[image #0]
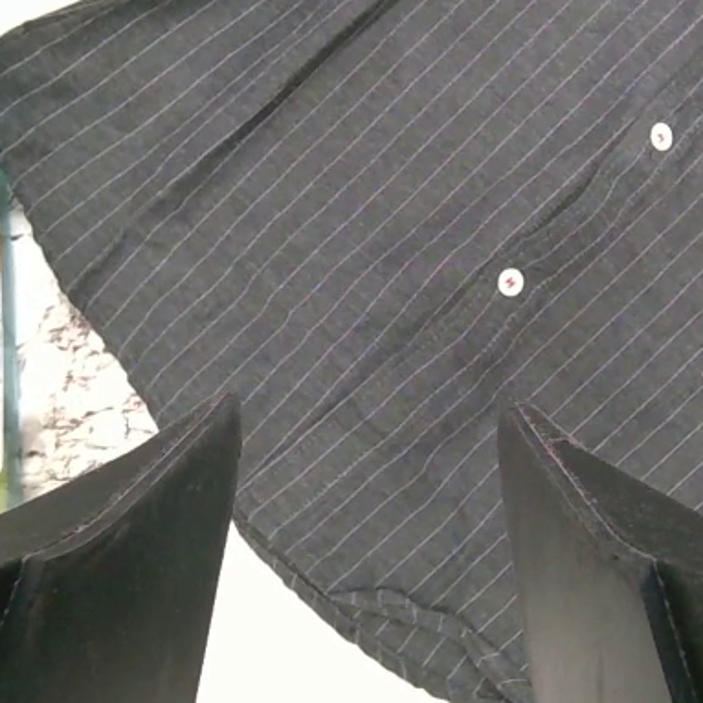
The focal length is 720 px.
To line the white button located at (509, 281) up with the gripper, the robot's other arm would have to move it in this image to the left.
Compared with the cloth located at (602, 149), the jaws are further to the left in the image.
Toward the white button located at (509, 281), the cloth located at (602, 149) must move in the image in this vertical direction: down.
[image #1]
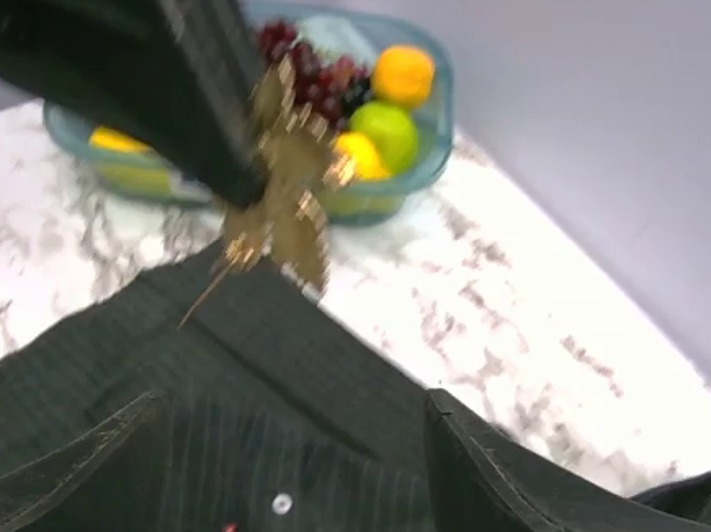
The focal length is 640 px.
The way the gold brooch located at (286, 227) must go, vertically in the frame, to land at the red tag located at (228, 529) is down.
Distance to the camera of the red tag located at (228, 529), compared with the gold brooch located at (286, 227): farther.
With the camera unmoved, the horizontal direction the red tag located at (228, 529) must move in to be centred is right.
